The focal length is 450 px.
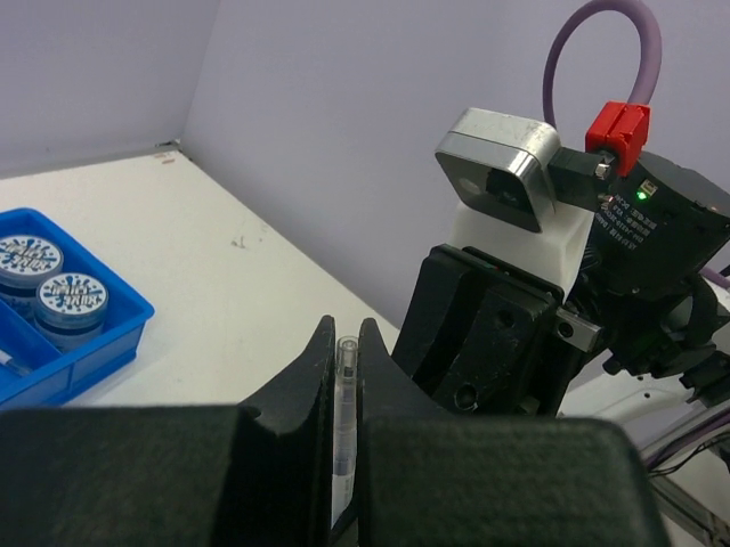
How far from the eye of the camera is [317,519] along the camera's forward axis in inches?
2.68

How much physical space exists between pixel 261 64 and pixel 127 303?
20.22 inches

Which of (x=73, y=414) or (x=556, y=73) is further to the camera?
(x=556, y=73)

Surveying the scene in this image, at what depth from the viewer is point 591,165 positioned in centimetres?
14.4

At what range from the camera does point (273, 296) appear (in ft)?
2.322

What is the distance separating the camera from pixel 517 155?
0.148 m

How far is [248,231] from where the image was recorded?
2.609ft

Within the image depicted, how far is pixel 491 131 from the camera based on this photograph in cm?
15.7

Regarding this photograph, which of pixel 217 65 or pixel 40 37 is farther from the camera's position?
pixel 217 65

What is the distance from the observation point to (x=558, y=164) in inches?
5.78

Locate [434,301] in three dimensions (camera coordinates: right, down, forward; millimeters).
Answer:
(26, 10, 184)

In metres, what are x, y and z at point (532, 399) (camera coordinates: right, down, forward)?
(0.069, 0.053, 0.192)

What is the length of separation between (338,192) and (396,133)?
15.2 centimetres

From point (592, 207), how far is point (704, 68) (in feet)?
1.784

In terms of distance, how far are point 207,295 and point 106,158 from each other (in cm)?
35.3

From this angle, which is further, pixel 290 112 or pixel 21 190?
pixel 290 112

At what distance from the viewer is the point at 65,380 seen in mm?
424
